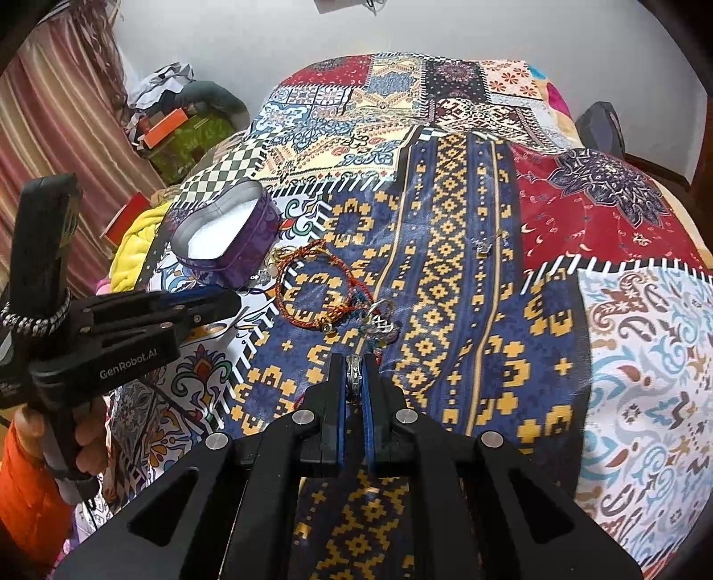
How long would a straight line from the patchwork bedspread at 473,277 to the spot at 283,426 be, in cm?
I'd say 13.8 cm.
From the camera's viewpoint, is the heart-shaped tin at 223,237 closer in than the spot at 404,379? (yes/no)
no
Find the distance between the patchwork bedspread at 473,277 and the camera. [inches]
About 6.2 in from the camera.
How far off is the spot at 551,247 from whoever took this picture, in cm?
Around 11.9 cm.
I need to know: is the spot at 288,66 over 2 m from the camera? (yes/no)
no
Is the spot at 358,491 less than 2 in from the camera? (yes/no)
no
